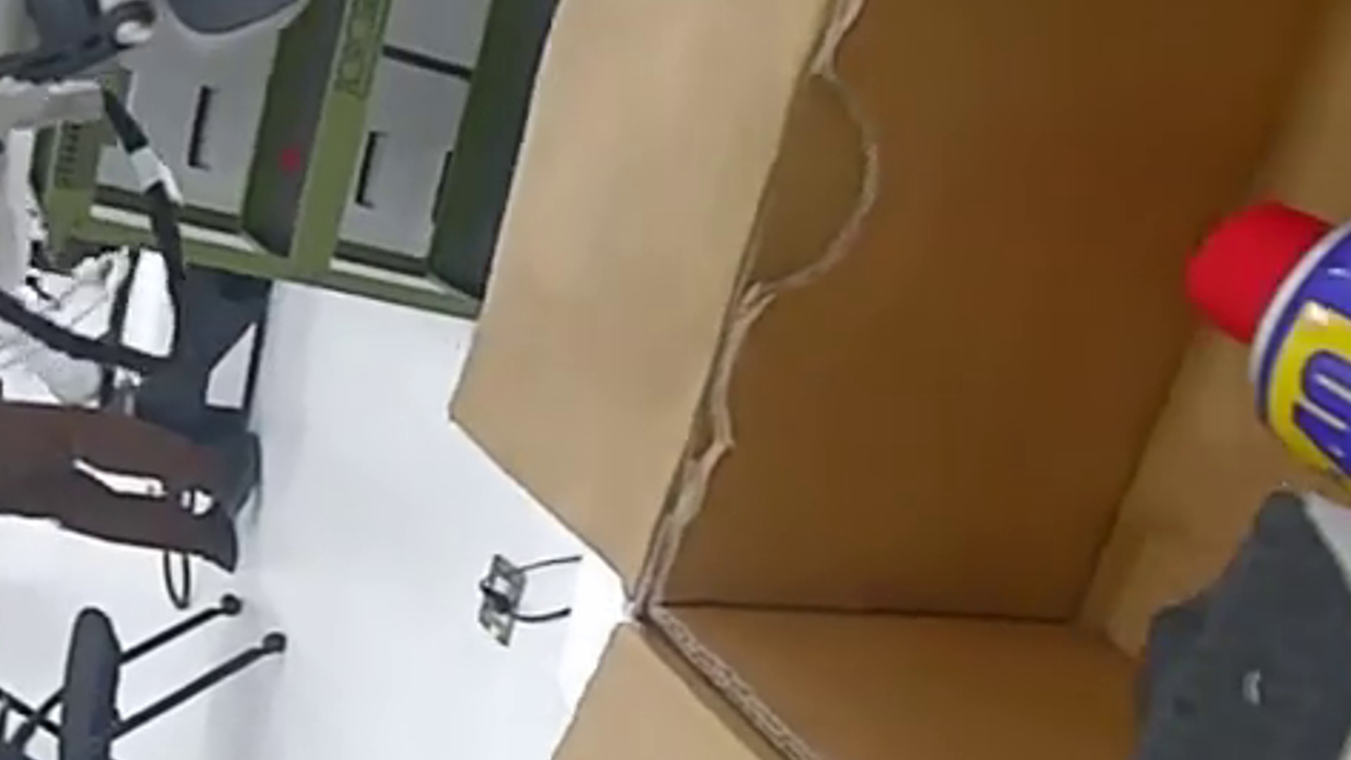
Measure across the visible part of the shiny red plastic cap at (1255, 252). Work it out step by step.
Real size ≈ 3.1 cm
Endpoints: (1208, 318), (1288, 207)
Size in the image = √((1288 − 1208)² + (318 − 207)²) = 137 px
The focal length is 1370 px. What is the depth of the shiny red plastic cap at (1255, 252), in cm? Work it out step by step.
Depth = focal length × real size / size in the image = 1370 × 3.1 / 137 = 31.0 cm
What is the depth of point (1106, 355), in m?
0.365
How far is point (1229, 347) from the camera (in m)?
0.373
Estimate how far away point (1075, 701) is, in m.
0.337
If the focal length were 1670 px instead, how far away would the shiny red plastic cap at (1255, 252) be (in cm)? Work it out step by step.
Depth = focal length × real size / size in the image = 1670 × 3.1 / 137 = 37.8 cm
